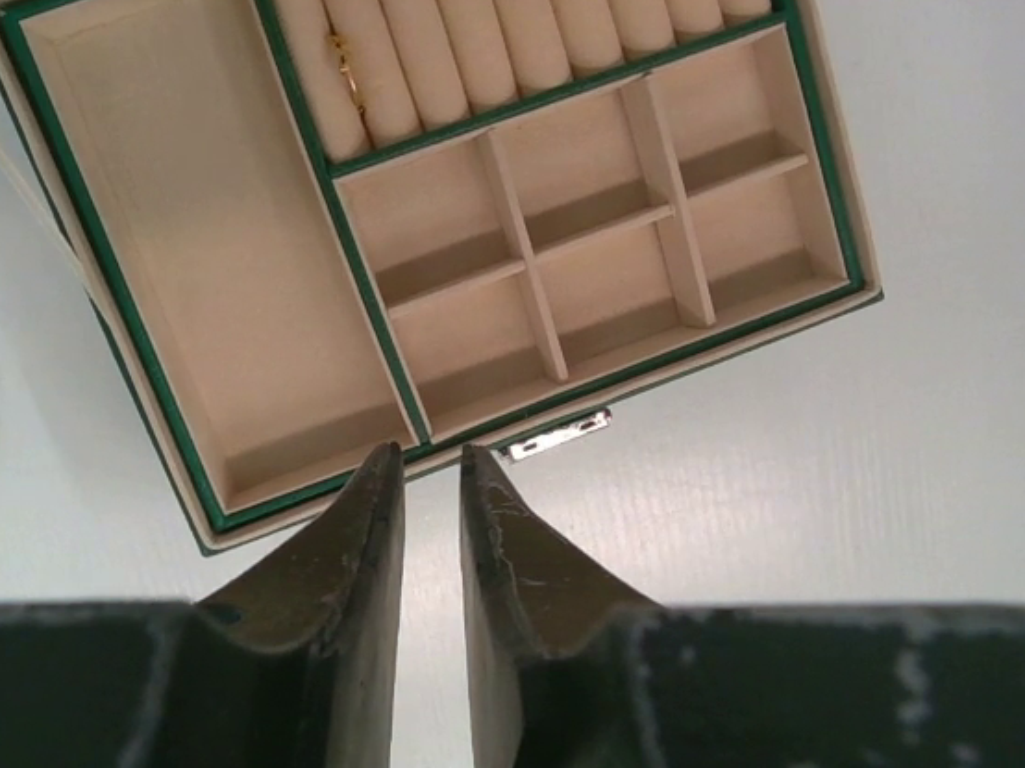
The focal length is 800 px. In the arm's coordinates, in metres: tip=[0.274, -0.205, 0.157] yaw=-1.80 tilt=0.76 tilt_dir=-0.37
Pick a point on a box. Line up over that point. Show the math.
Box: pixel (409, 260)
Where the gripper would land: (393, 384)
Error right in the image ≈ 0.007 m
Error up in the image ≈ 0.037 m
Image right, in the arm's axes = (cos(yaw), sin(yaw)) = (cos(-1.80), sin(-1.80)) = (-0.227, -0.974)
Image up, in the arm's axes = (-sin(yaw), cos(yaw)) = (0.974, -0.227)
Move = error right · image right + error up · image up = 0.007 · (-0.227, -0.974) + 0.037 · (0.974, -0.227) = (0.034, -0.015) m
Goal = tip + move = (0.274, -0.205) + (0.034, -0.015) = (0.308, -0.220) m
Length of the move = √(0.034² + (-0.015)²) = 0.037 m
Already lined up (within 0.02 m)? 0.037 ≥ 0.02, so no
